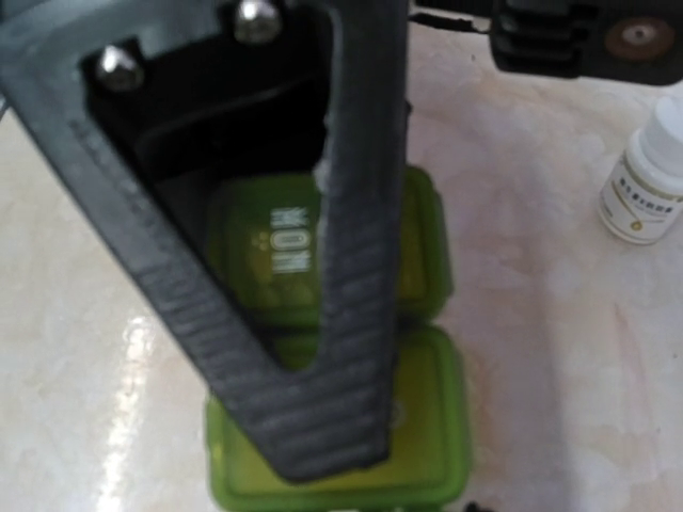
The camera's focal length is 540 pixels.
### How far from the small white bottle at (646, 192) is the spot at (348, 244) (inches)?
6.8

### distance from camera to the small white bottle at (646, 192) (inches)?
7.6

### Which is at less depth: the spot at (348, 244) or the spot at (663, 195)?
spot at (348, 244)

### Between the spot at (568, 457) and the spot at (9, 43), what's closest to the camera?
spot at (9, 43)

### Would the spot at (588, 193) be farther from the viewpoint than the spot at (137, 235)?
yes

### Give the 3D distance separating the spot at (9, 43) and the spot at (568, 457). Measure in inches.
7.5

